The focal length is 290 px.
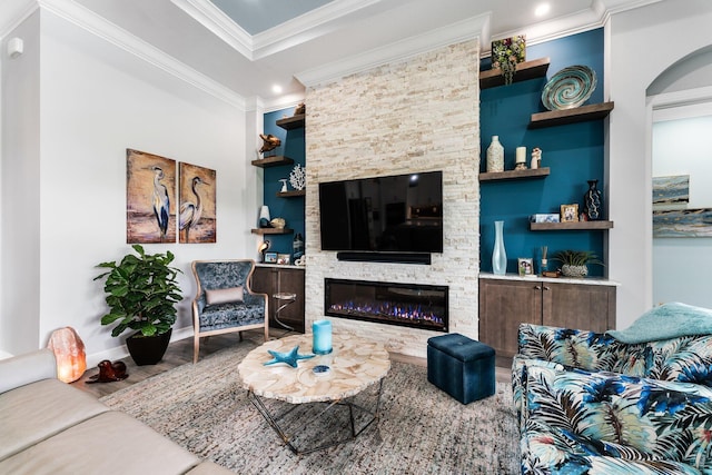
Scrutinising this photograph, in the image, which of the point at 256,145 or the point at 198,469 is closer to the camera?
the point at 198,469

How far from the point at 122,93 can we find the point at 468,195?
3866 mm

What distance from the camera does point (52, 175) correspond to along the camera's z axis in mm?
2666

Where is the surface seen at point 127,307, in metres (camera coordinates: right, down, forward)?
(-2.19, 0.67, 2.80)

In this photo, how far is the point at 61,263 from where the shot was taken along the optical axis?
2.71 meters

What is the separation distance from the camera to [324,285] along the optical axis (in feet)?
12.4

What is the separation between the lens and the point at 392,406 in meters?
2.16

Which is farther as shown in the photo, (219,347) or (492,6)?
(219,347)

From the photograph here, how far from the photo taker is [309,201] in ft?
12.8

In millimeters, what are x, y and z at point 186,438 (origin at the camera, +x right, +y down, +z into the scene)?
(-1059, 1257, 1828)

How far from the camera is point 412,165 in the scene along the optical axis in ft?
10.9

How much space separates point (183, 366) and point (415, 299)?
2.48 m

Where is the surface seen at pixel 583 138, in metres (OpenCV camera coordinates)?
(2.29, -1.00, 2.95)

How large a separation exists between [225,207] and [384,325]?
2866 mm

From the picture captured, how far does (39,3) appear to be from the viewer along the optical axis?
2.55 metres

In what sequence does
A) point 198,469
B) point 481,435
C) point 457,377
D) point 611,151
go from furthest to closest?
point 611,151
point 457,377
point 481,435
point 198,469

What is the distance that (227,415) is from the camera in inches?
81.5

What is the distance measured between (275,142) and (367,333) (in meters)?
3.02

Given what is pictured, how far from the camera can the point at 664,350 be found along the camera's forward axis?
4.35ft

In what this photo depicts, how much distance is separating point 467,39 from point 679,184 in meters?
2.60

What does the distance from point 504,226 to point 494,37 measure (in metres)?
2.07

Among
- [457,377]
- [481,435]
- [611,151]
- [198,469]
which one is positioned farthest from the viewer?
[611,151]

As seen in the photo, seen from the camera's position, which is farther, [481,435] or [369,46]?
[369,46]
